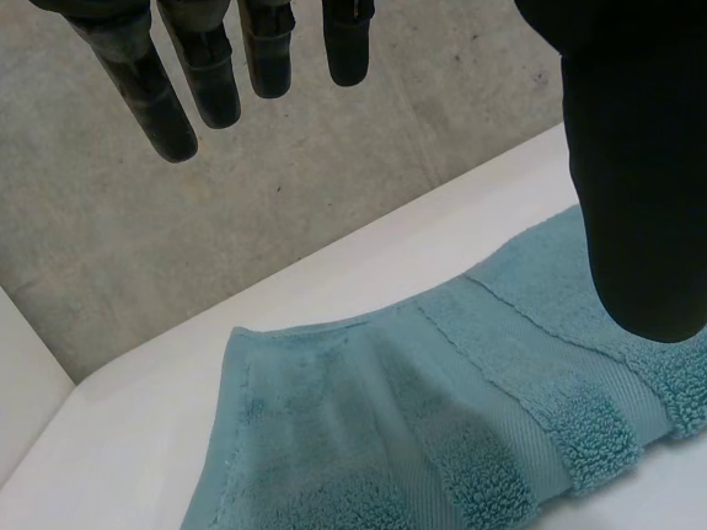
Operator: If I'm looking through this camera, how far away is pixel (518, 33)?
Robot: 27.3 inches
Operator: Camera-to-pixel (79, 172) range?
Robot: 23.7 inches
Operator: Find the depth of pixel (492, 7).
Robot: 26.6 inches
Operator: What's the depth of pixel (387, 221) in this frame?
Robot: 26.1 inches
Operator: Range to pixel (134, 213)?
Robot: 24.6 inches
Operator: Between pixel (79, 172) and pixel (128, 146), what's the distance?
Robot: 2.6 inches
